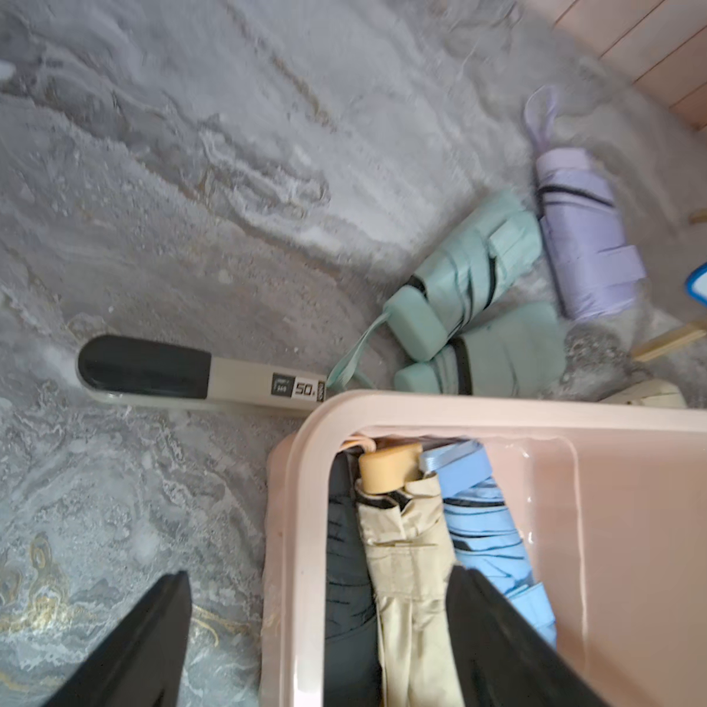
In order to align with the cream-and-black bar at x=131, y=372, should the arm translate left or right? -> left
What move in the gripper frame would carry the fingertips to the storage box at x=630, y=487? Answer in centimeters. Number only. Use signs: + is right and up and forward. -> (23.0, -12.1, 15.9)
